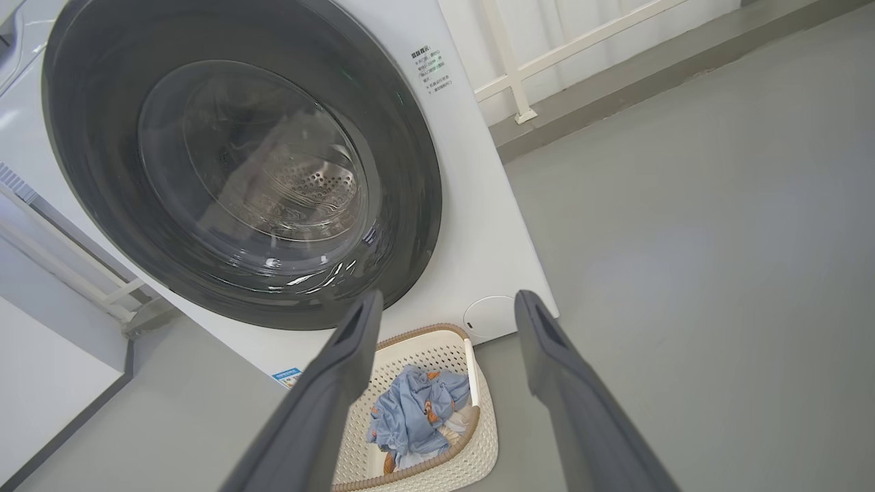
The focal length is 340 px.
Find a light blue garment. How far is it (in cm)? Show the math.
Position in the image: (402, 431)
Edge pixels: (378, 398), (441, 423)
Size in the image = sqrt((441 - 378)^2 + (423 - 398)^2) = 68 px
True size: about 9.6 cm
Depth = focal length * true size / size in the image = 340 * 9.6 / 68 = 48.0 cm
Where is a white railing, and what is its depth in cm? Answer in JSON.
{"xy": [517, 72], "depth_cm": 113.4}
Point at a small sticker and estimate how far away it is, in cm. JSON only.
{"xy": [426, 57], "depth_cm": 35.1}
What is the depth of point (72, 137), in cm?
36.8
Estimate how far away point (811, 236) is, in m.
0.50
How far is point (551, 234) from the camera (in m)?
0.80
